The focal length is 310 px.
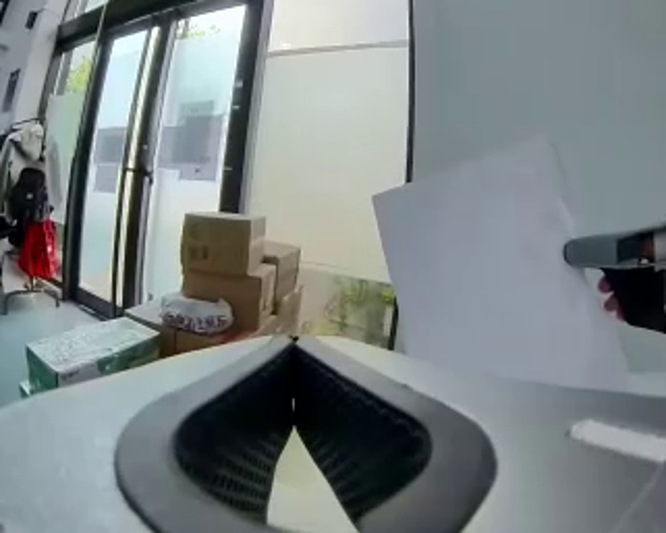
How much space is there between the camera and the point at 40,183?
5.210 ft

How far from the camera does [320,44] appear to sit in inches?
57.49

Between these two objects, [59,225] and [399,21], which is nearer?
[399,21]

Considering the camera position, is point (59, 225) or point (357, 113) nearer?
point (357, 113)

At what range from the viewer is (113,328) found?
2.592 ft

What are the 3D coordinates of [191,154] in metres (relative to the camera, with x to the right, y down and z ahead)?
(-0.874, -0.674, 1.725)

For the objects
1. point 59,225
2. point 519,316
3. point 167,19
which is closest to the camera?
point 519,316

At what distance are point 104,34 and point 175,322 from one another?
2.77 m

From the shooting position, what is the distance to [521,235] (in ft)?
1.00

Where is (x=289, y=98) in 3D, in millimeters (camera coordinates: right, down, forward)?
(-227, -923, 1548)

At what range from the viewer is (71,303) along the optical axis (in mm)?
2189

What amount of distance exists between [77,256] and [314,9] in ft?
8.71

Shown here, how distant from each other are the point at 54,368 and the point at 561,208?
2.999 feet

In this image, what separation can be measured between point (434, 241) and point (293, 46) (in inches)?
67.85

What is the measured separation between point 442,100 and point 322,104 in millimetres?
686

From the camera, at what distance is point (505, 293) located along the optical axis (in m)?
0.31

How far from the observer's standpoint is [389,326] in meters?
1.59

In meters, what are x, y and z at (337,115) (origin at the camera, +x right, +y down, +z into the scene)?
(0.037, -0.779, 1.500)

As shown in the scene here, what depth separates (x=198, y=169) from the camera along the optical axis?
1729 mm

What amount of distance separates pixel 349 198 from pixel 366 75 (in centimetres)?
65.6

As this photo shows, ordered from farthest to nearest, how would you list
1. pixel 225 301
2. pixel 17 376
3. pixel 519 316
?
pixel 17 376 > pixel 225 301 > pixel 519 316

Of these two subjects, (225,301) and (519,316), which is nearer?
(519,316)

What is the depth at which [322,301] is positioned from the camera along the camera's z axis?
1662 mm
